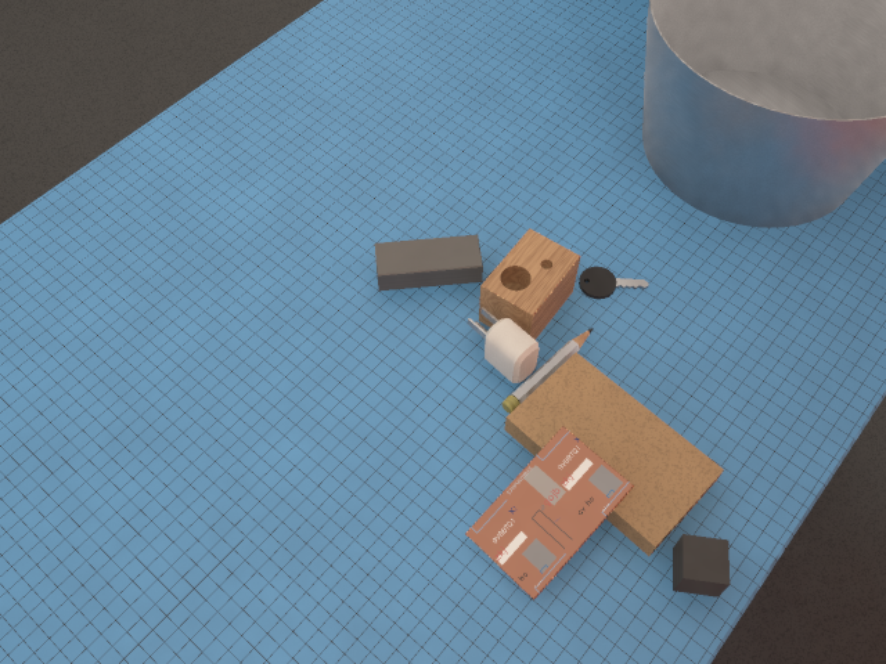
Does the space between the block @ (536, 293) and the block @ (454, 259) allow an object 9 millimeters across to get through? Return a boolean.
True
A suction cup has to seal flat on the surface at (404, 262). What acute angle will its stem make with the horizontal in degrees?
90
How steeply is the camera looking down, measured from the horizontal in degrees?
58
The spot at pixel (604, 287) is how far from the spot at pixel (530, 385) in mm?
102
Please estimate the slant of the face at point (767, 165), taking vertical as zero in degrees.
9
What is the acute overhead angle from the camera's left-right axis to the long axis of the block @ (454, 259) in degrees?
6
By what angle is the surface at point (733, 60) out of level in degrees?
80
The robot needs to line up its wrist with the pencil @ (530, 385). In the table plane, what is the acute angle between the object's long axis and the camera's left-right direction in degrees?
45
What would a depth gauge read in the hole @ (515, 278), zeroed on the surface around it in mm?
20
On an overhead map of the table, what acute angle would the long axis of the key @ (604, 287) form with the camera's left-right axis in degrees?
14
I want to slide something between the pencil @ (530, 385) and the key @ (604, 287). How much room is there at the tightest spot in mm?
29
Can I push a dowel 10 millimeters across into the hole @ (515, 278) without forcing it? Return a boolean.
True
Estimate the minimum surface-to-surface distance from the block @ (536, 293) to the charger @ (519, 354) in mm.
4
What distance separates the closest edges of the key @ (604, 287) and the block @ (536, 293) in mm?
6
